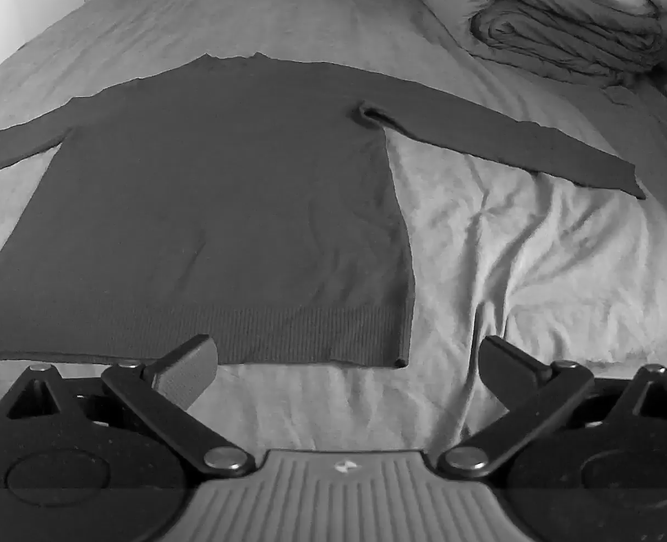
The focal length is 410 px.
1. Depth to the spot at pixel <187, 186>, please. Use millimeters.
about 473 millimetres
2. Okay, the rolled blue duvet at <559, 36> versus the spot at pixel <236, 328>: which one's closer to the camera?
the spot at pixel <236, 328>
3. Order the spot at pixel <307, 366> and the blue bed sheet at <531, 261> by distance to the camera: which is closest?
the spot at pixel <307, 366>
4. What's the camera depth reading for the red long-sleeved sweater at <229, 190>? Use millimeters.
about 470 millimetres
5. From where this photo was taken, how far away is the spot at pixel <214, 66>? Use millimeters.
about 687 millimetres
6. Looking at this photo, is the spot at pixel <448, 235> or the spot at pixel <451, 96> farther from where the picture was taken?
the spot at pixel <451, 96>
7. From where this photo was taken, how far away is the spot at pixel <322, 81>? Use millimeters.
about 654 millimetres
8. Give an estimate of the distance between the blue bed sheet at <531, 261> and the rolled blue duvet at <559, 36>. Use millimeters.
about 660 millimetres
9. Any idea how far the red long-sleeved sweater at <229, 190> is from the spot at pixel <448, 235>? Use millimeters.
about 259 millimetres
